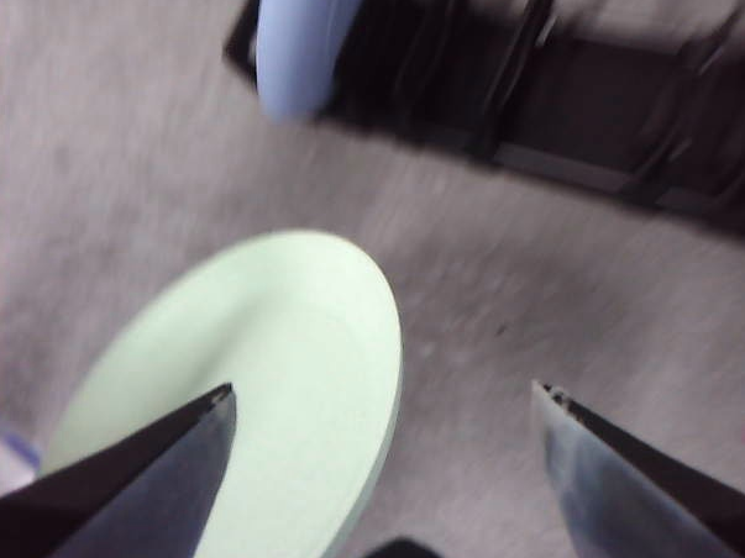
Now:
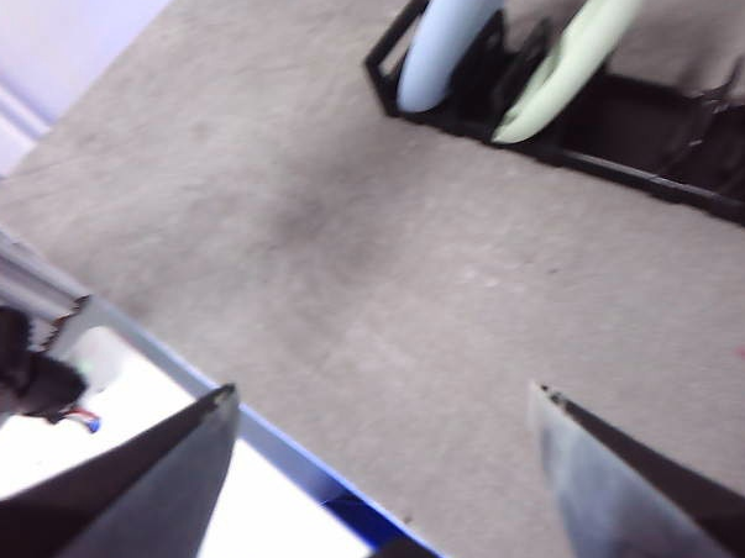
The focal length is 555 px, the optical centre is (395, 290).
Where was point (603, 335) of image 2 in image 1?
hidden
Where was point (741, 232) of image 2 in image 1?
[744, 255]
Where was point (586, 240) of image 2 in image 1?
[540, 280]
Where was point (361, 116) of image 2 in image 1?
[246, 118]
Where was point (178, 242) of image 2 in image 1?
[55, 312]
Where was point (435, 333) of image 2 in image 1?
hidden
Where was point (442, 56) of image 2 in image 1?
[306, 65]
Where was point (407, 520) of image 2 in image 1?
out of view
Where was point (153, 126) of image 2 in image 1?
[8, 154]
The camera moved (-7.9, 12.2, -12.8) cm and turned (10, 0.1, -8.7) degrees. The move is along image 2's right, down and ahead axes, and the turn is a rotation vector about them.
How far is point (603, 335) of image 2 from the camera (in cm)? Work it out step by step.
Same point in image 1: hidden, so can't triangulate
Depth by eye ≈ 46.6 cm
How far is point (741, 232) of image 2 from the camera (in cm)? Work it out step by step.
Same point in image 1: (744, 255)
Lens distortion: small
Corrected for the turn = (744, 255) rotated by (-10, -0.1, 8.7) degrees = (741, 406)
Shift in y = 406 − 232 = 174 px
Pixels from centre = 406 − 290 = 116 px
Depth = (focal length × move down − pixels from centre × move ahead) / shift = (555 × 12.2 − 116 × (-12.8)) / 174 = (6771 − (-1484.8)) / 174 = 8255.8 / 174 = 47.4 cm
